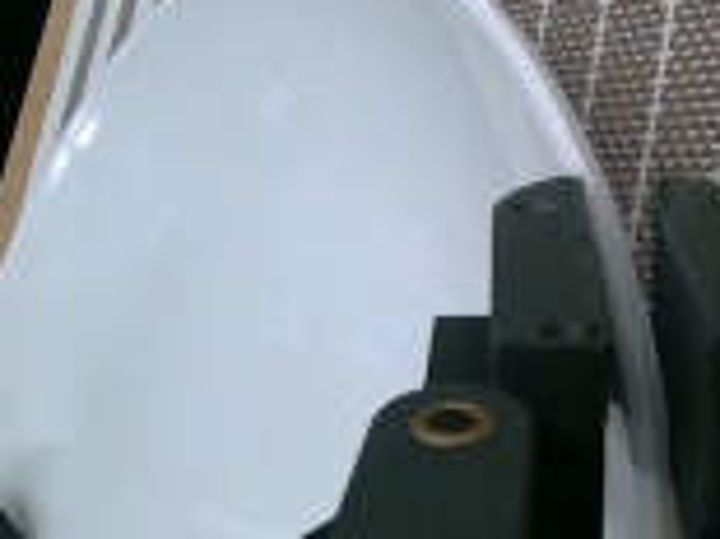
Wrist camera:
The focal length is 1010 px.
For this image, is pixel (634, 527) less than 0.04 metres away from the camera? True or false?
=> false
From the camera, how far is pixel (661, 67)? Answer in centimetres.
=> 13.4 centimetres
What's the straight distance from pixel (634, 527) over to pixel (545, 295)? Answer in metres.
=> 0.022 metres
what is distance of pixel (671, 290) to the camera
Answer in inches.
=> 3.3 inches
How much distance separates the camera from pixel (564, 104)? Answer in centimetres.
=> 10.4 centimetres
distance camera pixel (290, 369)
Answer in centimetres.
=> 18.8 centimetres
